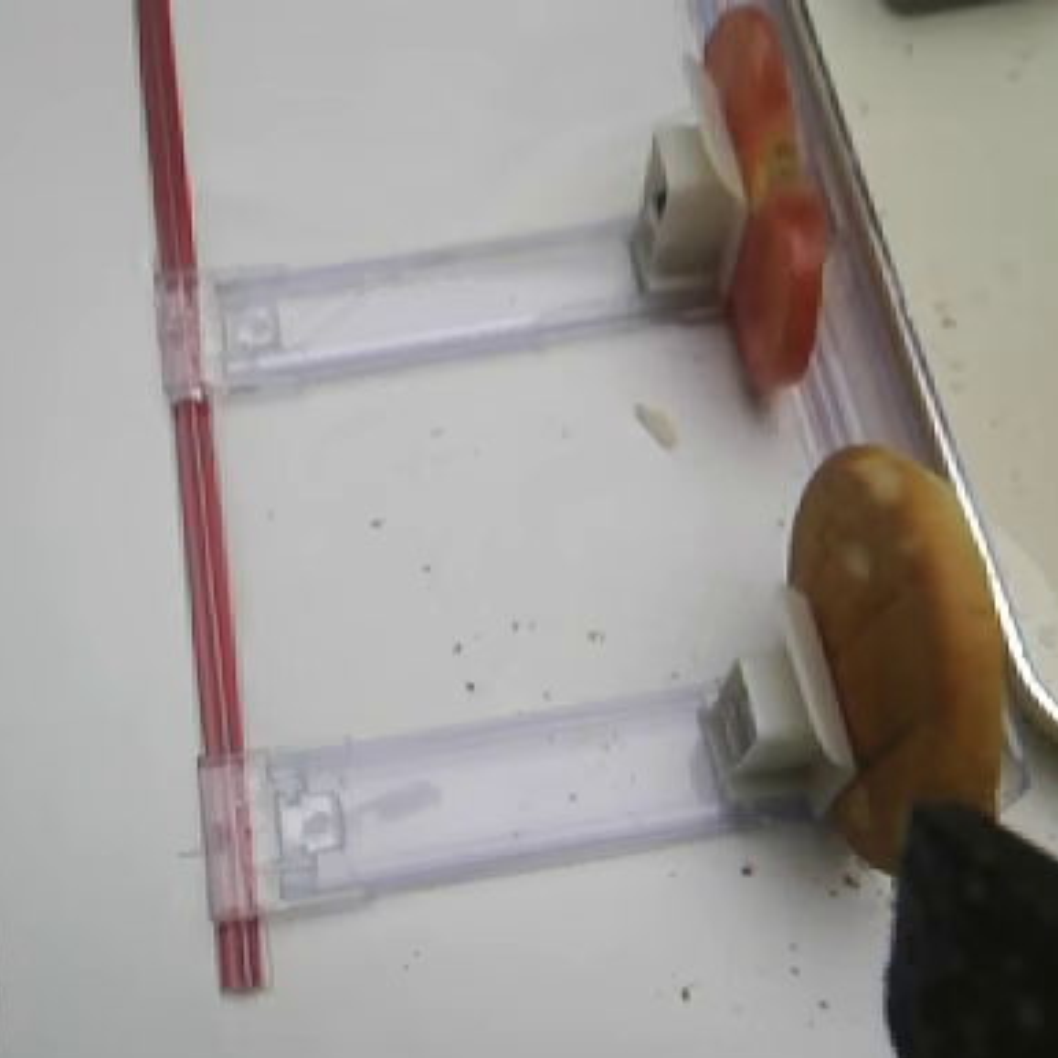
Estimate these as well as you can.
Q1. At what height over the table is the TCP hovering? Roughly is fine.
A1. The drop is 8 inches.

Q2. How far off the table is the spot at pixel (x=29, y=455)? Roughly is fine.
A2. It's 0 inches up.

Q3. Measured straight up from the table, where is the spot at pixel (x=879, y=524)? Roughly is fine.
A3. Its height is 3 inches.

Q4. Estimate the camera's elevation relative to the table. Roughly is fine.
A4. The camera is at 12 inches.

